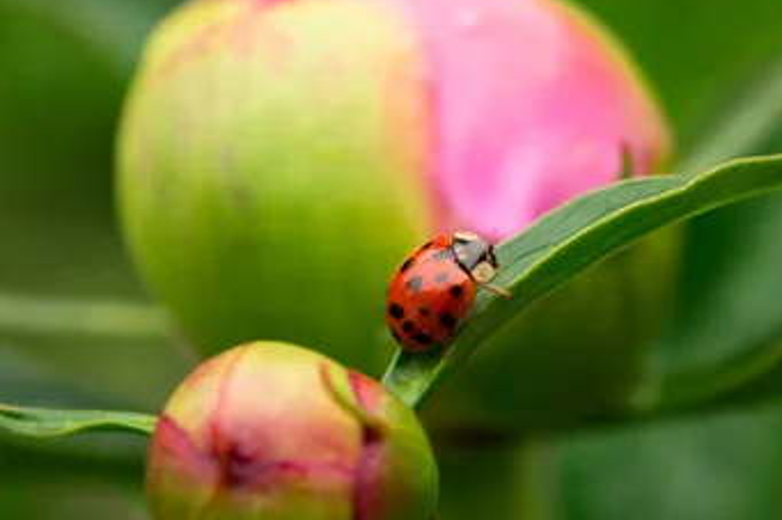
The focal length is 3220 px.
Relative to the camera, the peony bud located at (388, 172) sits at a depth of 18.3 centimeters.
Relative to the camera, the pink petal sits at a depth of 18.9 centimeters.
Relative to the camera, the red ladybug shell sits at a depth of 16.5 centimeters.
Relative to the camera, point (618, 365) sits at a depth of 19.1 centimeters.
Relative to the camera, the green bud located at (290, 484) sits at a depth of 14.9 centimeters.
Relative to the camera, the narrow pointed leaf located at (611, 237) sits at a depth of 15.8 centimeters.
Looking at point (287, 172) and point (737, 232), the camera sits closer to point (287, 172).
